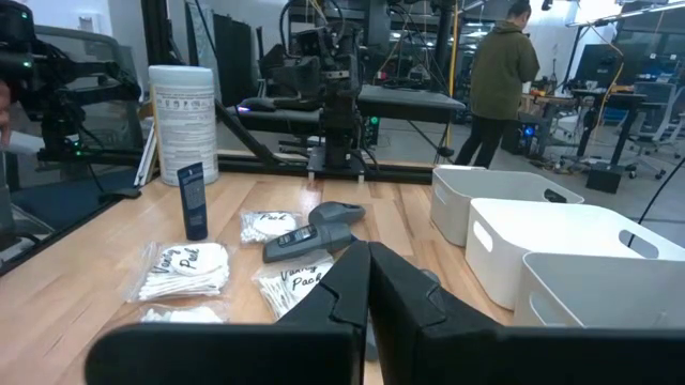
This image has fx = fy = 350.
Of the pair the surface at <559, 22> and the surface at <435, 210>, the one farther out is the surface at <559, 22>.
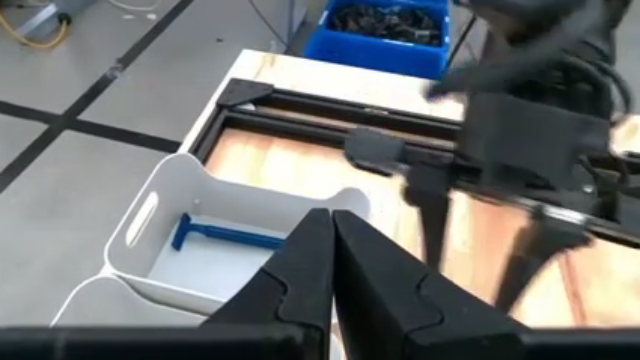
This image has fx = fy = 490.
Of the pair the surface at <294, 80> and the surface at <98, 232>, the one farther out is the surface at <98, 232>.
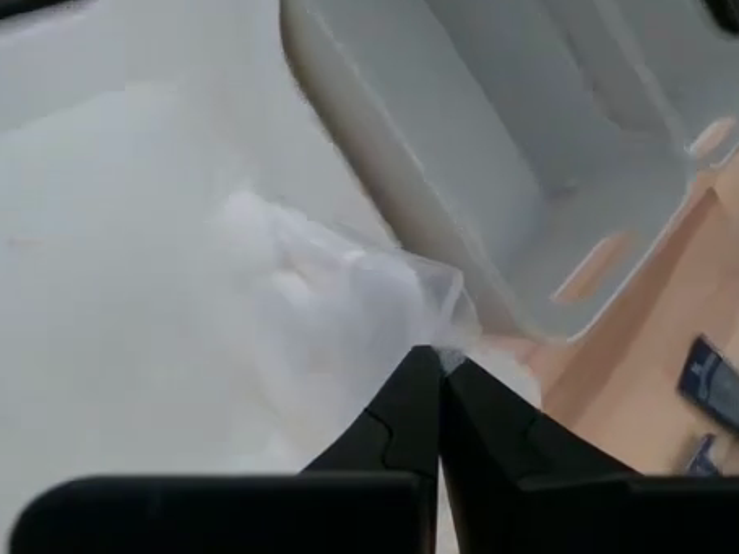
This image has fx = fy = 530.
Of the pair the surface at <725, 296> and the surface at <83, 405>, the one farther out is the surface at <725, 296>.
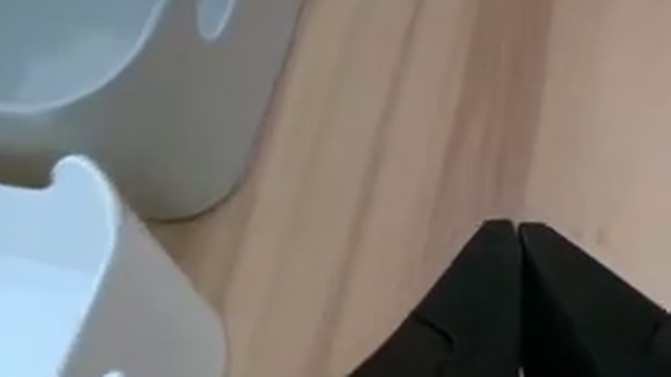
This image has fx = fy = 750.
Of the pair the surface at <244, 112> and the surface at <477, 246>, the one farther out is the surface at <244, 112>.
